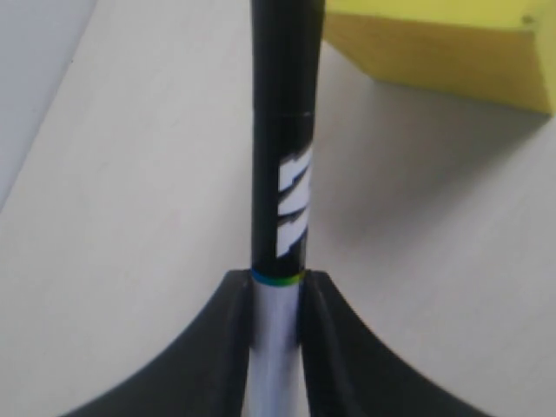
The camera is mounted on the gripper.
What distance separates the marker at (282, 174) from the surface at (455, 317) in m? 0.080 m.
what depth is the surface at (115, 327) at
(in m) 0.228 m.
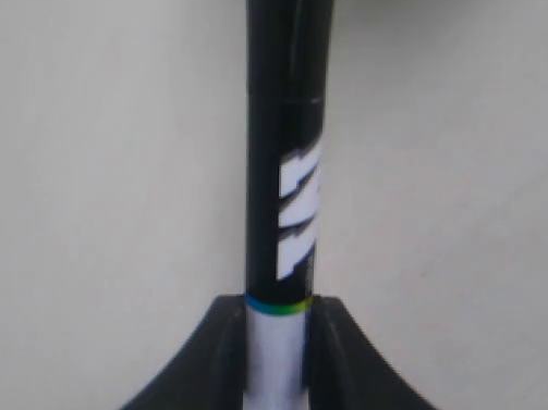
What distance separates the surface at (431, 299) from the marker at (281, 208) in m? 0.053 m.
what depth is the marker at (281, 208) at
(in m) 0.093 m.
